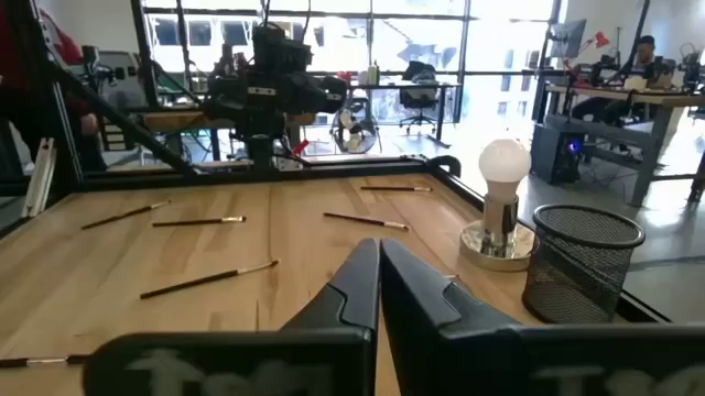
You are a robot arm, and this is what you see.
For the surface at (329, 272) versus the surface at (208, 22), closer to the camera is the surface at (329, 272).
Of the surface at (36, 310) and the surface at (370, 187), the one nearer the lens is the surface at (36, 310).
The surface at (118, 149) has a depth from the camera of 166.3 centimetres.
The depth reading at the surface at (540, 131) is 339.5 centimetres.
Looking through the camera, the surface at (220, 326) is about 34.4 centimetres away.
